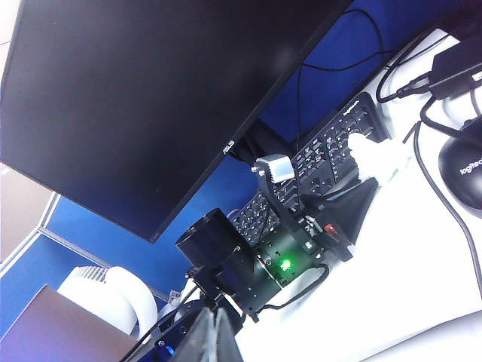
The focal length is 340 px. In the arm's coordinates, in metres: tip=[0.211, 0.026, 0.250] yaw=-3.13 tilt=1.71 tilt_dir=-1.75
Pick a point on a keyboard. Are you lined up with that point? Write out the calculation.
Keyboard: at (325, 167)
Going straight down, the gripper lands: below the image
Offset right in the image: about 0.014 m
Offset up in the image: about 0.390 m
Image right, in the arm's axes = (cos(yaw), sin(yaw)) = (cos(-3.13), sin(-3.13)) = (-1.000, -0.012)
Image up, in the arm's axes = (-sin(yaw), cos(yaw)) = (0.012, -1.000)
Move = offset right * image right + offset up * image up = 0.014 * (-1.000, -0.012) + 0.390 * (0.012, -1.000) = (-0.009, -0.390) m
New position = tip + move = (0.211, 0.026) + (-0.009, -0.390) = (0.202, -0.364) m
Distance to move = sqrt((-0.009)^2 + (-0.390)^2) = 0.390 m
Lined up (within 0.02 m)? 0.390 >= 0.02, so no
